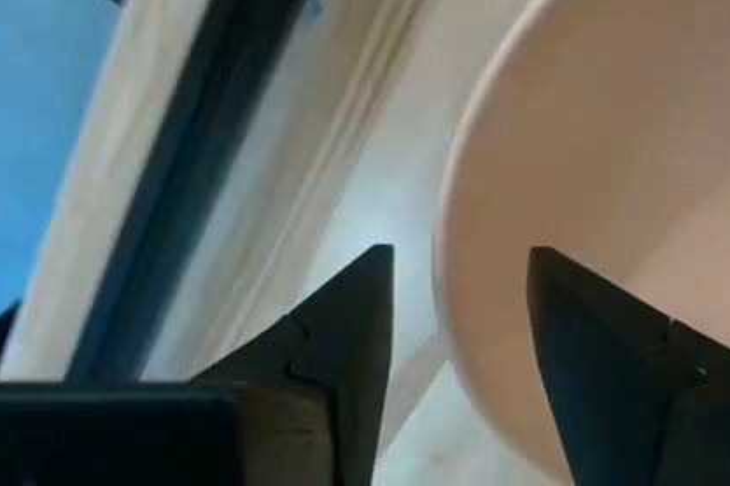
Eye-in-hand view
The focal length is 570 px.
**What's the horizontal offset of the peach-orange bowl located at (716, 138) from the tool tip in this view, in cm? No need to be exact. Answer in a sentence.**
Measured left/right from the fingertips, the peach-orange bowl sits 7 cm right.

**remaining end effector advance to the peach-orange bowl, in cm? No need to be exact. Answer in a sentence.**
Ignoring sideways offset, the peach-orange bowl is ahead of the fingertips along the approach axis by 5 cm.

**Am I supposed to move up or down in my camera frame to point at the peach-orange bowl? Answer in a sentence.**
For pointing at the peach-orange bowl, the required shift in the wrist image is up.

